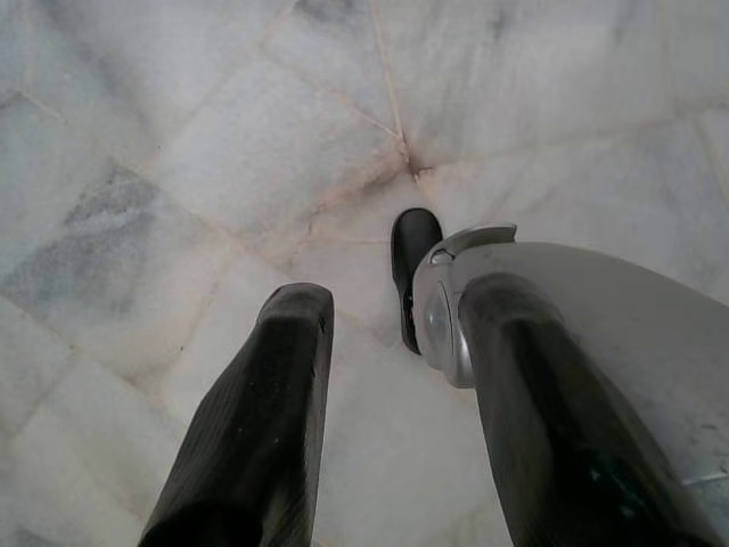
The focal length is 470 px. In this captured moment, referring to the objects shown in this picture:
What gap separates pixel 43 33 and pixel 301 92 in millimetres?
342

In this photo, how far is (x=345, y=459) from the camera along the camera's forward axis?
64.5 cm

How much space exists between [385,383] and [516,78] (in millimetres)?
442

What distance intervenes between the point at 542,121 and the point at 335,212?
29.9cm

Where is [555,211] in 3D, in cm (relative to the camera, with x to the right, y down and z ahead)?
(25.2, -8.4, 61.5)

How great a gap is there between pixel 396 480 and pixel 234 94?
572mm

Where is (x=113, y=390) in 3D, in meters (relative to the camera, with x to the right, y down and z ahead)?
(-0.357, 0.163, 0.644)

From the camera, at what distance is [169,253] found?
2.050 feet

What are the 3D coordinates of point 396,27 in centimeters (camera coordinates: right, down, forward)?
(3.9, -31.8, 59.2)

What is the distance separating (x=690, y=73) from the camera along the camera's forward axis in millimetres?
599

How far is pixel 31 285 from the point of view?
63.2 cm

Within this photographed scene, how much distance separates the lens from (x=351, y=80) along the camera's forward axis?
0.598 metres

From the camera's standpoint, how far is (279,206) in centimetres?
61.5

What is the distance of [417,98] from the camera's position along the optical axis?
60.0cm

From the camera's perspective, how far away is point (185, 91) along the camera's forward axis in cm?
60.2

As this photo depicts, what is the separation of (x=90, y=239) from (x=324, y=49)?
40.5cm

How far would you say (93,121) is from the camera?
1.994ft

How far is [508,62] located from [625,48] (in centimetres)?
15.5
